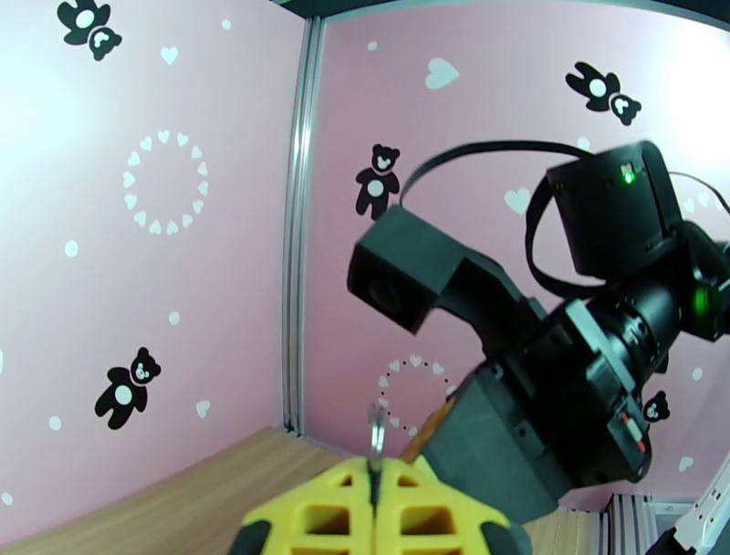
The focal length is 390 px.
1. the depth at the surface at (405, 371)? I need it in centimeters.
73.2 centimeters
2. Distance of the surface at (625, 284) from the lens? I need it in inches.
6.1 inches
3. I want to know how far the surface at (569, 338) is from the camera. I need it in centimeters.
12.0 centimeters
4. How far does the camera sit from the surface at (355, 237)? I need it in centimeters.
75.8 centimeters
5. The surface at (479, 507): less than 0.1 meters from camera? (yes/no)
Yes
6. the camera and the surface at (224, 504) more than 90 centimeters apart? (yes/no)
No
